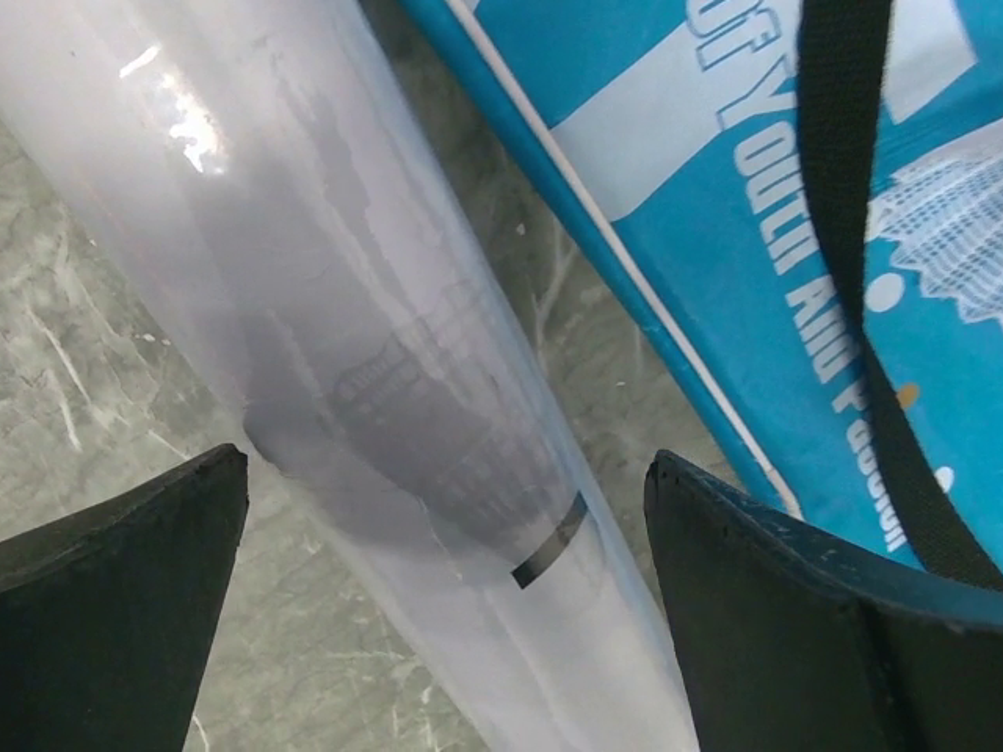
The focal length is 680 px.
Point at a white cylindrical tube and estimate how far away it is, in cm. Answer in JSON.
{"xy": [209, 118], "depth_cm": 10.7}
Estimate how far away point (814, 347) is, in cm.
19.4
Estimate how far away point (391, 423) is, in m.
0.13
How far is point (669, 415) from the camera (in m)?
0.21
